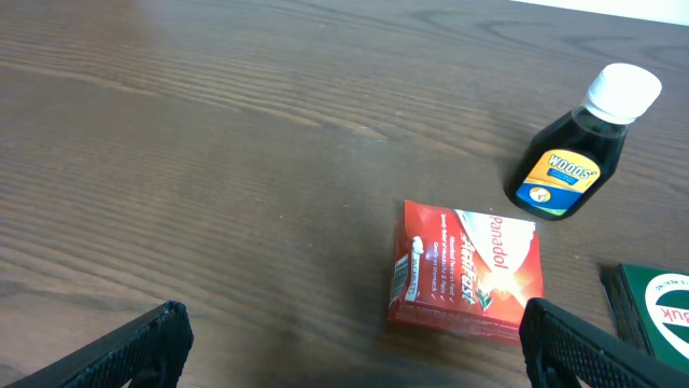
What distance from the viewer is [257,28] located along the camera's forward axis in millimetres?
416

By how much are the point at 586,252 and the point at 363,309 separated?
0.17 metres

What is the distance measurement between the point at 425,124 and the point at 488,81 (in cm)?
10.7

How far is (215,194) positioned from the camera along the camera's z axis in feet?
0.87

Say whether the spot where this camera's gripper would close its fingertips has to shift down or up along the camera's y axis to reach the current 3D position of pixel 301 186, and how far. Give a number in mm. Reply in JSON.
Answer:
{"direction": "up", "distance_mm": 40}

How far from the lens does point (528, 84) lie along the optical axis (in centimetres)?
37.1

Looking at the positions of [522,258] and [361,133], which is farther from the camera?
[361,133]

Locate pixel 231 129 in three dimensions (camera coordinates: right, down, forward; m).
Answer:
(-0.101, -0.057, 0.308)

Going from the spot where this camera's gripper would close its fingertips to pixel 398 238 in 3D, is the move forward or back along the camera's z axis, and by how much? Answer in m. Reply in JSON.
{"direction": "forward", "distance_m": 0.129}

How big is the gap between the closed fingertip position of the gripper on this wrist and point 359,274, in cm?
13.5

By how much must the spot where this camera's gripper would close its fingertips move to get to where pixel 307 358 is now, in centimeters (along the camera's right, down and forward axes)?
(-2.1, 5.8, 10.1)

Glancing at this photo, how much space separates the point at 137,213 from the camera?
0.25 metres

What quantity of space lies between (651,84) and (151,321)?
24.9 cm

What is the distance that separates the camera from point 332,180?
0.28 m

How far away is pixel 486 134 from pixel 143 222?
0.953ft

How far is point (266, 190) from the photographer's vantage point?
0.880ft

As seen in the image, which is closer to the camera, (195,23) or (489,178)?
(489,178)

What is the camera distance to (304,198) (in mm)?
265

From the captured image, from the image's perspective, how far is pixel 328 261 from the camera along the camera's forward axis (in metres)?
0.23

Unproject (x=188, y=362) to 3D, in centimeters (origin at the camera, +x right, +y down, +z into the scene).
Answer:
(-8.7, 9.3, 19.2)

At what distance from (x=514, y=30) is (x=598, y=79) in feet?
0.99

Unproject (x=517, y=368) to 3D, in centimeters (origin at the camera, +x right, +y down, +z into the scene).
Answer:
(4.1, 4.1, 8.2)

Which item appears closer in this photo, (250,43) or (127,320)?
(127,320)

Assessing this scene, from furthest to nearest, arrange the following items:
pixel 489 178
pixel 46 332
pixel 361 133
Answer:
1. pixel 361 133
2. pixel 489 178
3. pixel 46 332

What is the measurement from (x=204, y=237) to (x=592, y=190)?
0.26 meters

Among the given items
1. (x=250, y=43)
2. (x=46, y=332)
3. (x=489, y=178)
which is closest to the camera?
(x=46, y=332)

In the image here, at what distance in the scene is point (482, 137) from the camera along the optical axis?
316mm
